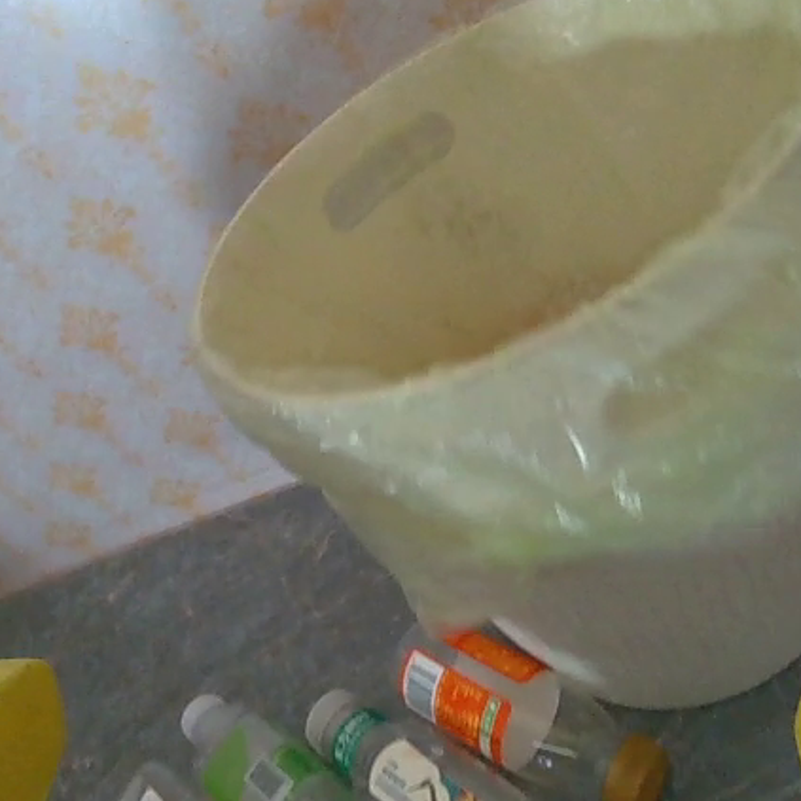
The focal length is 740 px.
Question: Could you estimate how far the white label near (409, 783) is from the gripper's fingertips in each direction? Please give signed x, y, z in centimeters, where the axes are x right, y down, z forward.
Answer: -1.0, 15.9, 29.7

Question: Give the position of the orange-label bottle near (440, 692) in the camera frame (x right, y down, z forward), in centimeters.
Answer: 0.7, 15.7, 41.9

